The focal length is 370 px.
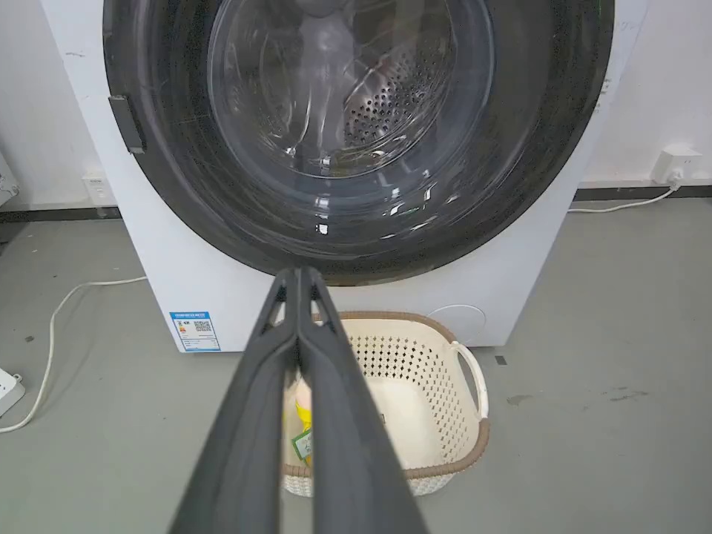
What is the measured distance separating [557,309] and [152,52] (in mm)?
857

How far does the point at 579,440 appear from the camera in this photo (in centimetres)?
60.8

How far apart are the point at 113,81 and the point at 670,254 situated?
4.009ft

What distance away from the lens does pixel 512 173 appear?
420 millimetres

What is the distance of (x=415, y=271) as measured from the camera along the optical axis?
49.7 centimetres

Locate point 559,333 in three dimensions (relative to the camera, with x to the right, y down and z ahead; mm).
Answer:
(402, 133, 775)

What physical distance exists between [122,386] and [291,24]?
2.175ft

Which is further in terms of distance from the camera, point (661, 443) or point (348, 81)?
point (661, 443)

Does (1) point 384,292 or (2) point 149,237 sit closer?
(2) point 149,237

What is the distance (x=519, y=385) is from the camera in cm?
68.1

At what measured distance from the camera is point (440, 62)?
1.389ft

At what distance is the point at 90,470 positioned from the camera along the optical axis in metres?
0.516

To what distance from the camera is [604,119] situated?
0.438 m

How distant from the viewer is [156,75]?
1.110 ft

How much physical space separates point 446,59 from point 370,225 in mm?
209

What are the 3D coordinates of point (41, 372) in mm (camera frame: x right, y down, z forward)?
(-627, 215, 638)

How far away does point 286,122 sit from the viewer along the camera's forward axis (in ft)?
1.456

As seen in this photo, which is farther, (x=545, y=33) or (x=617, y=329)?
(x=617, y=329)

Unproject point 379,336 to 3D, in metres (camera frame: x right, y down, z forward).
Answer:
(0.035, 0.115, 0.608)

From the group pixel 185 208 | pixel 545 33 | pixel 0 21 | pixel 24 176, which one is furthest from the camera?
pixel 24 176

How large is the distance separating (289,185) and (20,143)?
979mm

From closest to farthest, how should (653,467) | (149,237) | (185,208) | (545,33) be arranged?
(545,33)
(185,208)
(149,237)
(653,467)

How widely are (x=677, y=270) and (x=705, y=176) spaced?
445mm
